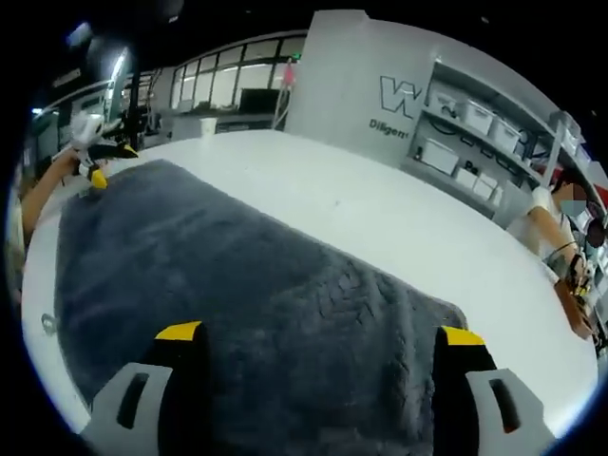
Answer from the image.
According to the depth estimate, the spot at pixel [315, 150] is 725 millimetres from the camera.
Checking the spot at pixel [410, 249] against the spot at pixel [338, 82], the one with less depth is the spot at pixel [410, 249].
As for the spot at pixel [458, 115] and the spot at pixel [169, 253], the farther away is the spot at pixel [458, 115].
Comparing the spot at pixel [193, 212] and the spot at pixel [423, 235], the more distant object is the spot at pixel [423, 235].
